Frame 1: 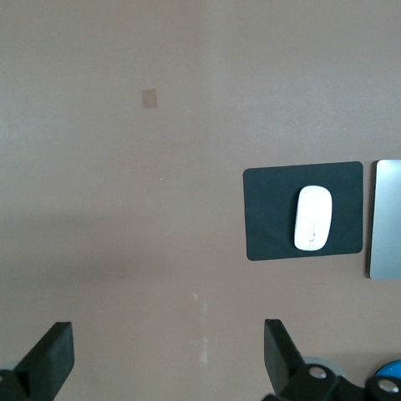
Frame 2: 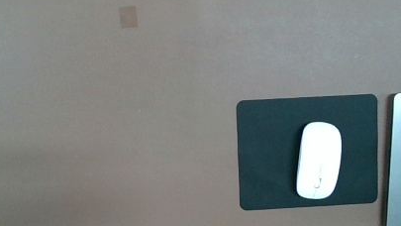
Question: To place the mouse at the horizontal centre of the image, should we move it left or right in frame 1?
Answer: Left.

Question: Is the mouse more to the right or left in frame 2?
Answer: Right.

